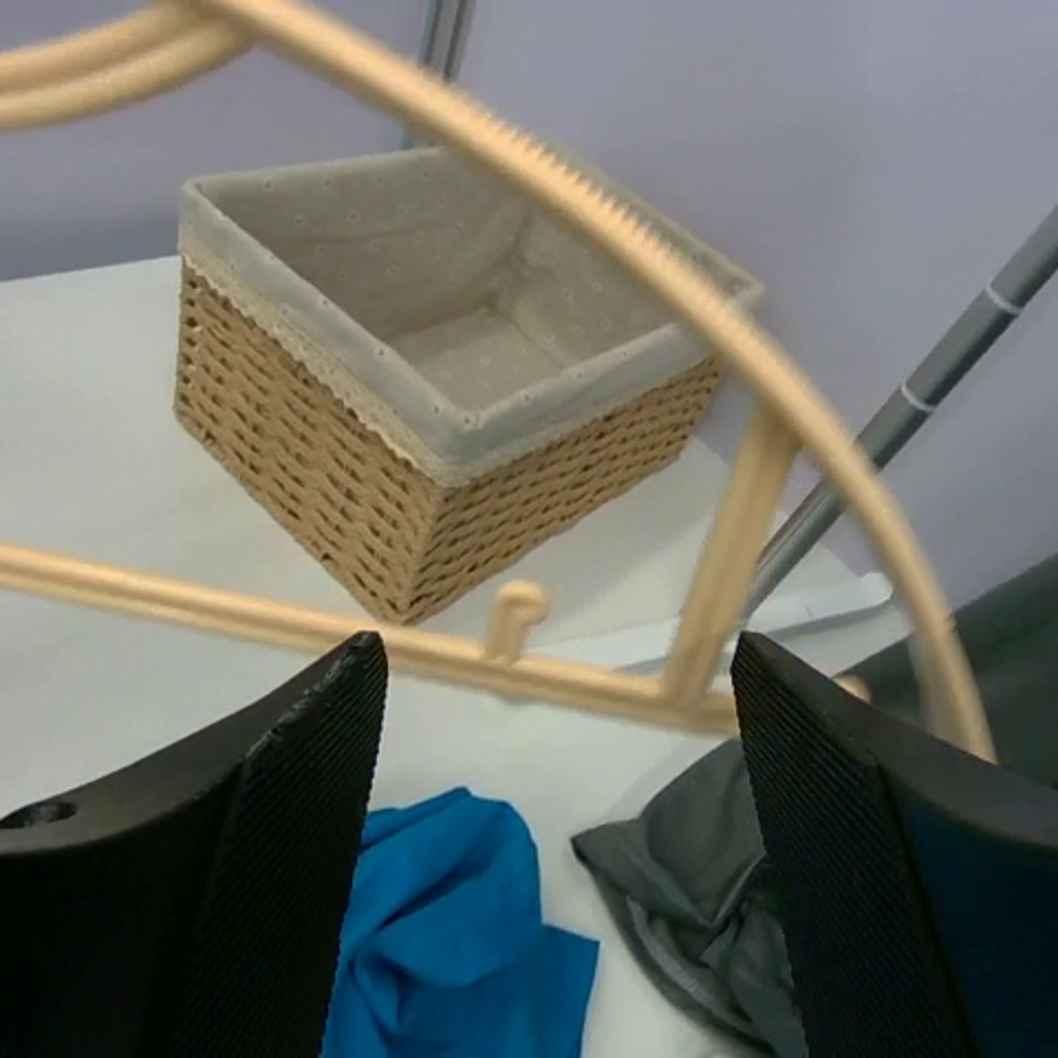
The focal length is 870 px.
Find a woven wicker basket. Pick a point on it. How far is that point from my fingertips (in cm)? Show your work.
Where the fingertips would meet: pixel (553, 651), depth ≈ 14.9 cm
Woven wicker basket: pixel (424, 474), depth ≈ 47.5 cm
Ahead = object depth - fingertip depth = 47.5 - 14.9 = 32.6 cm
Right of the fingertips ≈ -7.5 cm
Down from the fingertips ≈ -5.4 cm
Total distance = √(ahead² + right² + down²) = √(32.6² + (-7.5)² + (-5.4)²) = 33.9 cm
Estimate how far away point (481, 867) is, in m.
0.385
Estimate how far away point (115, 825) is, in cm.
7.0
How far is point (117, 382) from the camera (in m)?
0.631
